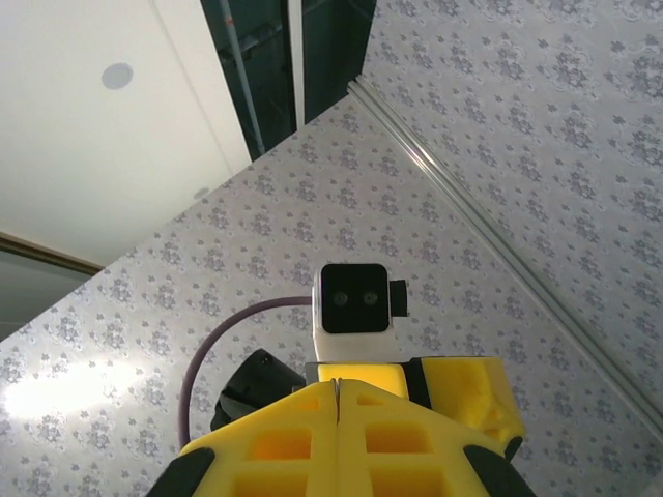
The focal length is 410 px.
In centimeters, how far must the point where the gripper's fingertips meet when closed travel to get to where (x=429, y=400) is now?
11.6

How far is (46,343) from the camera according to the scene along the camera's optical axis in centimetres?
74.8

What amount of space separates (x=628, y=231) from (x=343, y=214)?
1.592 ft

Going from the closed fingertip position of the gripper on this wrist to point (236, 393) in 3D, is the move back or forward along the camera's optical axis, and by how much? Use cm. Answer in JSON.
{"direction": "forward", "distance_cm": 18.6}

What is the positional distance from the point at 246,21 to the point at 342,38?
0.977 meters

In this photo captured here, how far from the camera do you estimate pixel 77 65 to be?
5.462ft

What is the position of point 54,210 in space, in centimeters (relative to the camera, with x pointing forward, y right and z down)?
(223.5, -155.3, -21.4)

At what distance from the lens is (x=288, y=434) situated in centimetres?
7.2

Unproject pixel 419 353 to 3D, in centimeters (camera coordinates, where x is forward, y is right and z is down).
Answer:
(78.6, 16.8, 20.4)

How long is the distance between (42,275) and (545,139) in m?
2.993

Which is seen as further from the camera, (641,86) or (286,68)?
(286,68)

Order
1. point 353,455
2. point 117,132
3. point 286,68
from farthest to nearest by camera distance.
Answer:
point 286,68
point 117,132
point 353,455

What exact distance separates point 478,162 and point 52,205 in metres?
2.315

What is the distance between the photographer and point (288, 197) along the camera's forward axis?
0.844 metres

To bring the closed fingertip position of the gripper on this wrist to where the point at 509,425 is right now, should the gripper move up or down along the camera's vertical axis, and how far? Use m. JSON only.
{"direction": "down", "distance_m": 0.033}

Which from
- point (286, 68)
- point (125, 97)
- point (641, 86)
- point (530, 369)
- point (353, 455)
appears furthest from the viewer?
point (286, 68)

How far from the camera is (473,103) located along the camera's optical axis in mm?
656

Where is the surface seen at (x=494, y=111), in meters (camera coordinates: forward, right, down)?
(0.632, 0.254, -0.217)

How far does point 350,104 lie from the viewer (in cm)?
89.8

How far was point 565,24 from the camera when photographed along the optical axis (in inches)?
18.07

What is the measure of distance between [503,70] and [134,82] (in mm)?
1890

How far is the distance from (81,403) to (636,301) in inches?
38.23

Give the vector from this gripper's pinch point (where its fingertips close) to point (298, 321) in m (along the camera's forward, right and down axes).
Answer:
(0.693, -0.067, 0.105)

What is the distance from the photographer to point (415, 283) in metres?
0.819

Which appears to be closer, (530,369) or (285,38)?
(530,369)

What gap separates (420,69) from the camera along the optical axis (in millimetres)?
712

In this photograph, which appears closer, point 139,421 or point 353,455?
point 353,455
